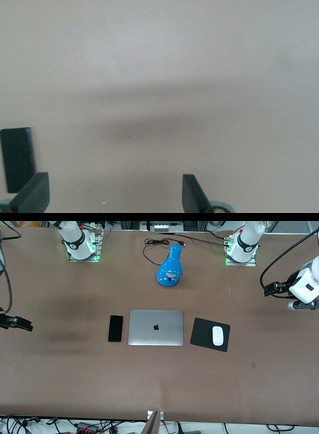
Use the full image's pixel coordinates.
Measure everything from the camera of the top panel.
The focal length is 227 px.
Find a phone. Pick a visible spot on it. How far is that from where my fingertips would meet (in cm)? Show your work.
Where the fingertips would meet: pixel (118, 179), depth ~ 16.4 cm
Phone: pixel (17, 158), depth ~ 53.1 cm
Ahead = object depth - fingertip depth = 53.1 - 16.4 = 36.7 cm
Right of the fingertips ~ -26.3 cm
Down from the fingertips ~ 8.5 cm
Straight-line distance = sqrt(ahead**2 + right**2 + down**2) = sqrt(36.7**2 + (-26.3)**2 + 8.5**2) = 45.9 cm
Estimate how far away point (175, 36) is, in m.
0.49
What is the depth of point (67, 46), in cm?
49.9
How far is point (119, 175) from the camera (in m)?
0.54
